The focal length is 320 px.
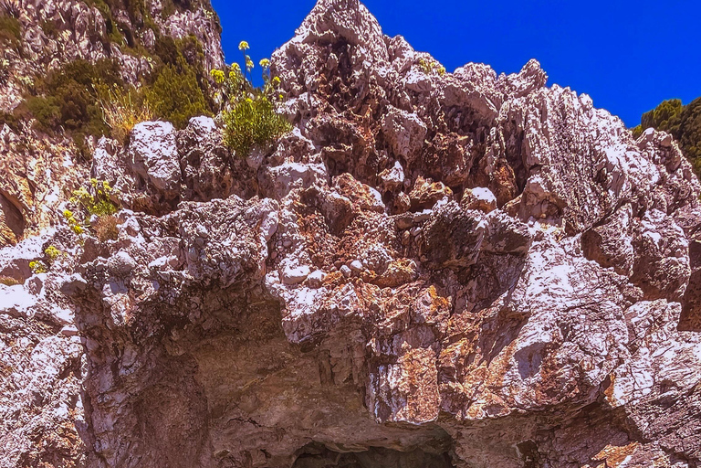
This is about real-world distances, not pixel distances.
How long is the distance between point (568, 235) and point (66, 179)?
7.28 meters

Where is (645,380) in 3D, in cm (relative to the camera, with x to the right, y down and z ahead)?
(264, 131, 289)

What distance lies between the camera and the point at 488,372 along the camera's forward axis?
10.0 ft

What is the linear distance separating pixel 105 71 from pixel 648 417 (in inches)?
379

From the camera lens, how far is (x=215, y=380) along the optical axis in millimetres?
3869

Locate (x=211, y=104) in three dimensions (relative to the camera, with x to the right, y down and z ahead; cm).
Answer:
(-296, -275, 689)

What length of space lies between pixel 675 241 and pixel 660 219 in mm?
254

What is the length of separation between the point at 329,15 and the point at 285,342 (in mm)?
3942

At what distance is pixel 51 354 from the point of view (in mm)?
3568

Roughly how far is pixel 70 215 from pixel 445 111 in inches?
172

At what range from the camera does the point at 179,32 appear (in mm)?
9008

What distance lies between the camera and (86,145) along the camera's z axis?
5641 mm

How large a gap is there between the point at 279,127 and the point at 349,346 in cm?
249

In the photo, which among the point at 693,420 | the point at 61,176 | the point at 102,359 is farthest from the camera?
the point at 61,176

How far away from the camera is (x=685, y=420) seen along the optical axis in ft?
9.04

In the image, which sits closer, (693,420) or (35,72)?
(693,420)

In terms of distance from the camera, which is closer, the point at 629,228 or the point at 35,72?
the point at 629,228

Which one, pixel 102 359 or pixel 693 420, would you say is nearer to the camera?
pixel 693 420

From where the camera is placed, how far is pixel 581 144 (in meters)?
3.60

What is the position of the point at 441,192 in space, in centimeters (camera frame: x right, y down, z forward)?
(100, -46, 355)

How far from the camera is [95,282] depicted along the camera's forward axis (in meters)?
3.02

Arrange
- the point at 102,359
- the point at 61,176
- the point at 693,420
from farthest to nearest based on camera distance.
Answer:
the point at 61,176 > the point at 102,359 > the point at 693,420

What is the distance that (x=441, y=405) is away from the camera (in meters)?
3.12
